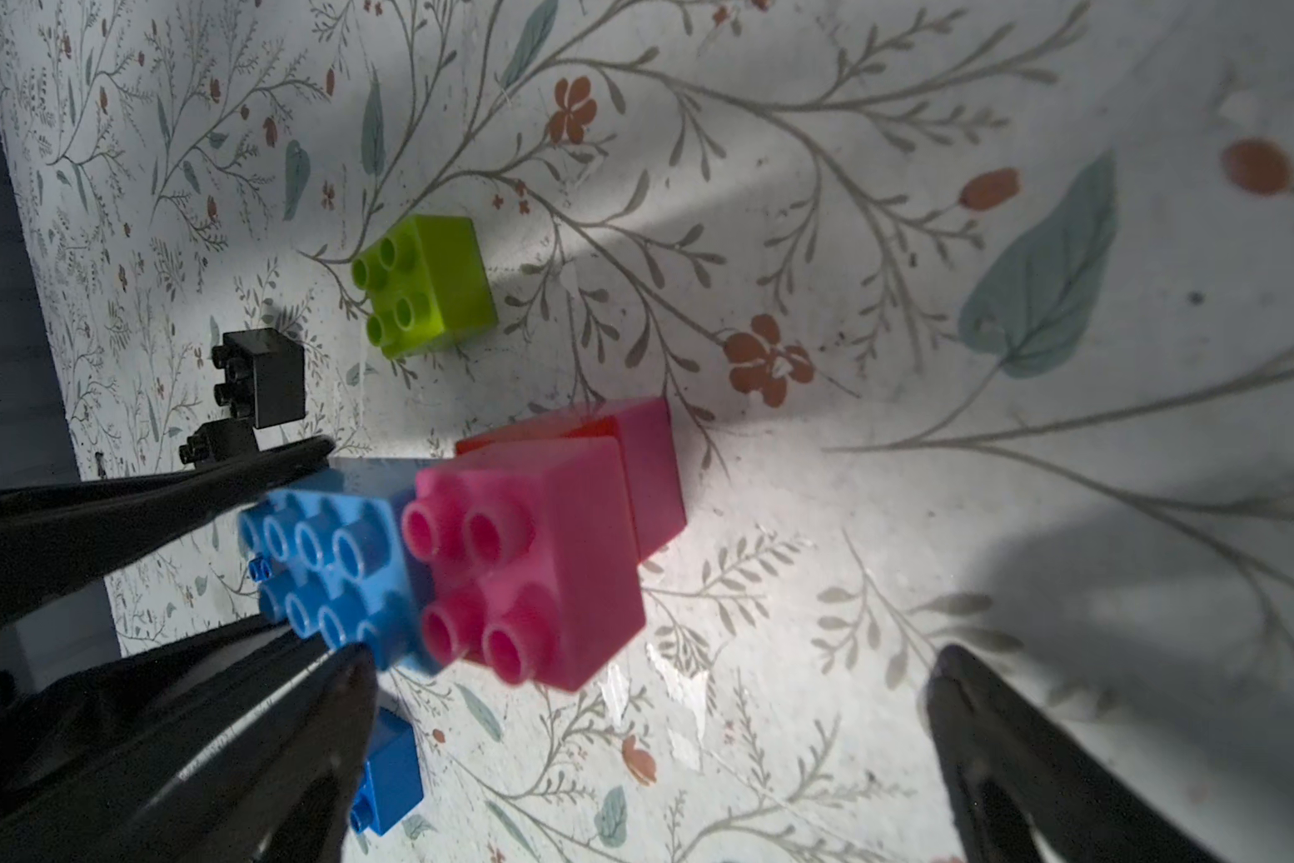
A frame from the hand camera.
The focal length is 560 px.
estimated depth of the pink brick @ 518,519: 8.7 cm
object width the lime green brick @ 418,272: 3.5 cm
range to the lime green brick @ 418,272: 15.3 cm
